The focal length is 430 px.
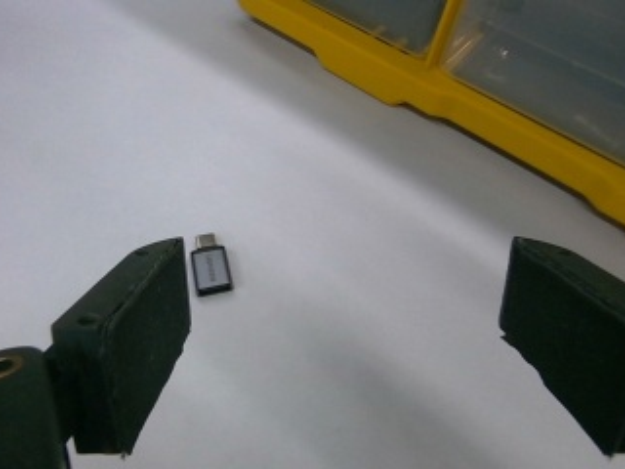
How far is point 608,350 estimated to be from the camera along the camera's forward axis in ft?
0.23

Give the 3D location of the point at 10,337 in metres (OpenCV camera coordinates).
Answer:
(-0.107, 0.036, 0.149)

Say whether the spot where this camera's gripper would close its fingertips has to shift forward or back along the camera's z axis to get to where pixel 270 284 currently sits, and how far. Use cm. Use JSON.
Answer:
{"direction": "forward", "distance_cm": 5.8}

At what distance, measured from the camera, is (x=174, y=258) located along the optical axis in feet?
0.30

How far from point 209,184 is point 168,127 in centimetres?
4.4

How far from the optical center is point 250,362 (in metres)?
0.15

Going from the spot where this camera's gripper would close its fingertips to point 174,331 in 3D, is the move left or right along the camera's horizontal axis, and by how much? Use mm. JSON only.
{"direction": "left", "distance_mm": 37}

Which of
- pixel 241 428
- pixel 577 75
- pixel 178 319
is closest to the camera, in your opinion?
pixel 178 319

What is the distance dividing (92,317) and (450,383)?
0.13 metres

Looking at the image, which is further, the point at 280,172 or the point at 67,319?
the point at 280,172

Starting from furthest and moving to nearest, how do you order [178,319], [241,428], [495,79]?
[495,79] → [241,428] → [178,319]

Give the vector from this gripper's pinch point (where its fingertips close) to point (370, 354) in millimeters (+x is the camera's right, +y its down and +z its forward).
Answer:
(13, 38, 46)

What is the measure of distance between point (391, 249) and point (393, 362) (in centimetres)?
5.0

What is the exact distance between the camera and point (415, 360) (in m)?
0.16

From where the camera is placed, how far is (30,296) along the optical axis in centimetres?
15.8

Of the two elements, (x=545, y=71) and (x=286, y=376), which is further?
(x=545, y=71)

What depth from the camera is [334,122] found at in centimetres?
22.8

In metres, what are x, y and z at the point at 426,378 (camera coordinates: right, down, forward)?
(0.042, 0.052, 0.155)

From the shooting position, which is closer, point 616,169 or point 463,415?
point 463,415

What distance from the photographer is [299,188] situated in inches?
7.87

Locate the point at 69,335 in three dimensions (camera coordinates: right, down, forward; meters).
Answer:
(-0.036, 0.015, 0.063)

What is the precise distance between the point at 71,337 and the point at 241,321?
3.93 inches

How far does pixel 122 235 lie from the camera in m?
0.18

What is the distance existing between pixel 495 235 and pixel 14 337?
0.652ft

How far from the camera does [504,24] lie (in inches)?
7.47

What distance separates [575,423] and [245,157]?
17.4 cm

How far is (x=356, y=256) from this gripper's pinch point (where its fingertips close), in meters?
0.07
